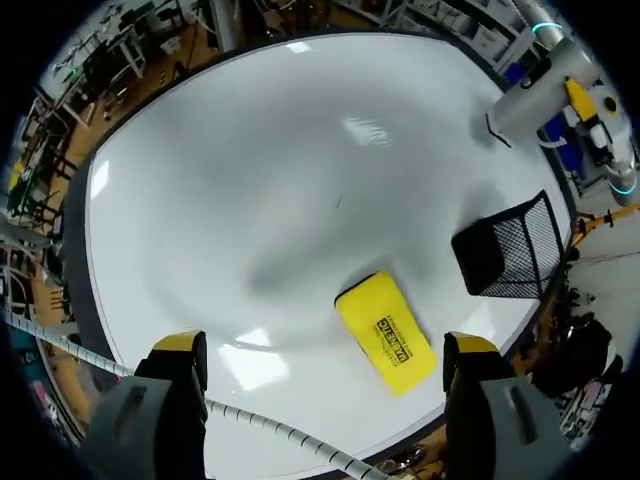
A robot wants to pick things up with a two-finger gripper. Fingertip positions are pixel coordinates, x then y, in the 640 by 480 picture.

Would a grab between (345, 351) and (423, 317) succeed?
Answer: Yes

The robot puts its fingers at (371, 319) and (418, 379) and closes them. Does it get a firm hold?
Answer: No

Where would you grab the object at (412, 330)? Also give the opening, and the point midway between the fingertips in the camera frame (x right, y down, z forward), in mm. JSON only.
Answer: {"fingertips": [[352, 358], [417, 311]], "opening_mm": 72, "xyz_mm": [54, 80, 169]}

